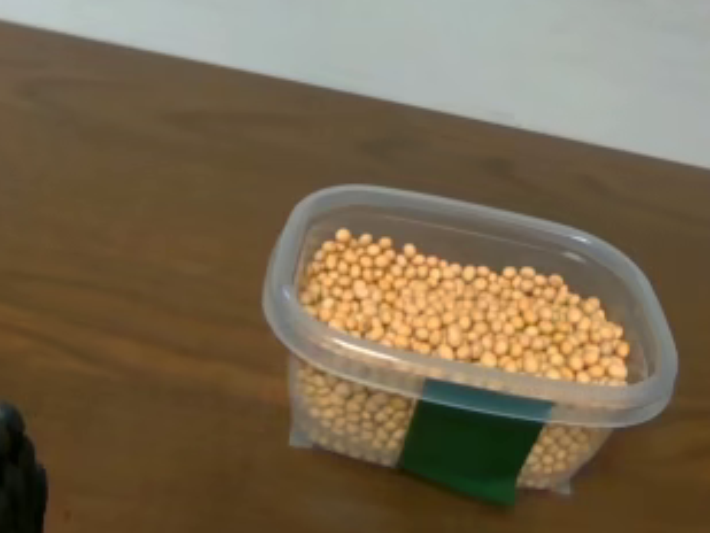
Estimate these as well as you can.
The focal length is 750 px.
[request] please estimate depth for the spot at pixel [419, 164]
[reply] approximately 0.525 m
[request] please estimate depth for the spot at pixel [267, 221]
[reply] approximately 0.437 m
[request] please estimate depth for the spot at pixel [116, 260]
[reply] approximately 0.387 m
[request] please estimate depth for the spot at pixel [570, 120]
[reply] approximately 0.614 m
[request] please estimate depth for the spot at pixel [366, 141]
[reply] approximately 0.542 m
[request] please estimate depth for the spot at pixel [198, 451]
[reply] approximately 0.299 m
